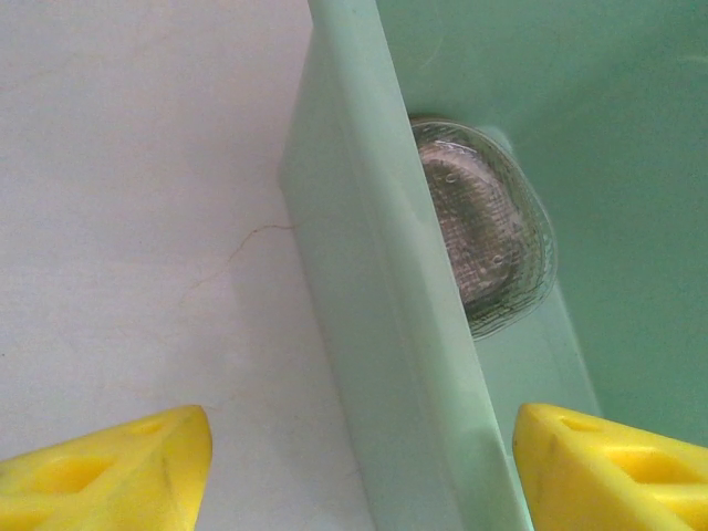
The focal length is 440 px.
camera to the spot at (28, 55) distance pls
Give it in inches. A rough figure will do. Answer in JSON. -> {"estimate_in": 10}
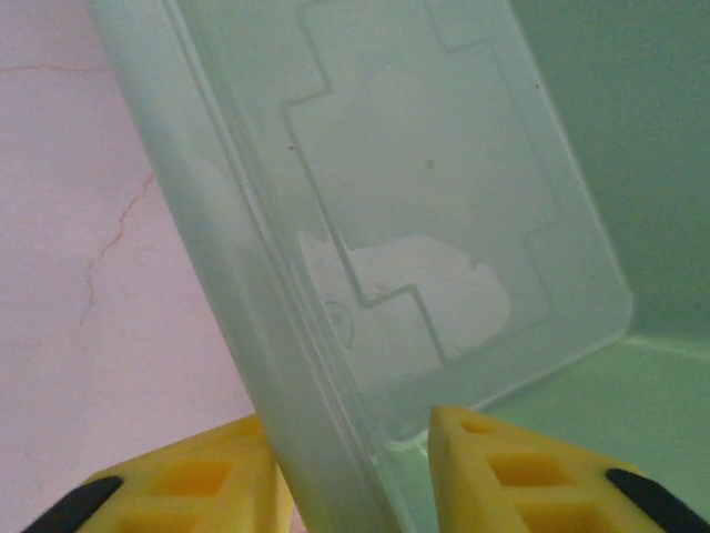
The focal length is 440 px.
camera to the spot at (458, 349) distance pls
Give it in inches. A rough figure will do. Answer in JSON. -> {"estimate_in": 11}
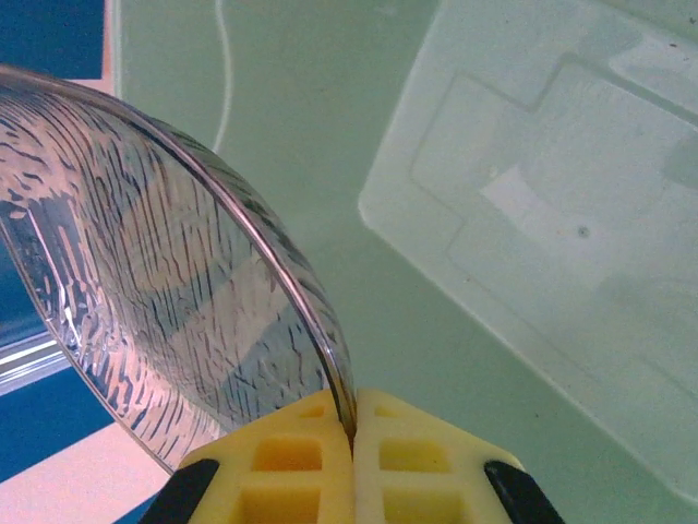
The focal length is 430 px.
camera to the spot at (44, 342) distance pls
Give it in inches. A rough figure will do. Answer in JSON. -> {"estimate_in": 22}
